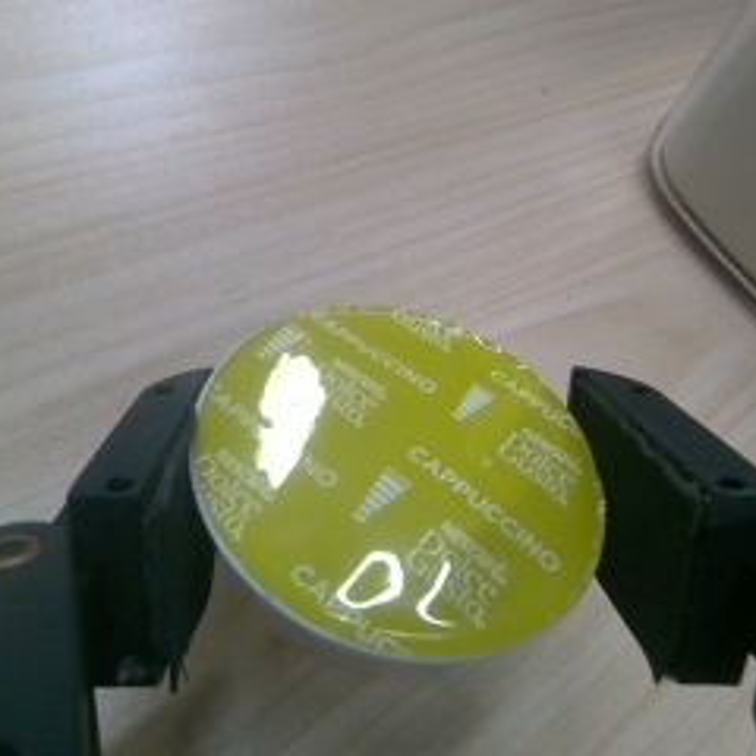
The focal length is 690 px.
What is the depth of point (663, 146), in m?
0.200
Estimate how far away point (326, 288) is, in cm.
15.7
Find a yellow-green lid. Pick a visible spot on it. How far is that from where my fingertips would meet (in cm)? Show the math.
Where the fingertips would meet: at (386, 423), depth ≈ 11.4 cm
Yellow-green lid: at (398, 486), depth ≈ 7.9 cm
Ahead = object depth − fingertip depth = 7.9 − 11.4 = -3.5 cm
Right of the fingertips ≈ -0.1 cm
Down from the fingertips ≈ 0.5 cm
Distance = √(ahead² + right² + down²) = √((-3.5)² + (-0.1)² + 0.5²) = 3.5 cm
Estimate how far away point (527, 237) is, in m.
0.180
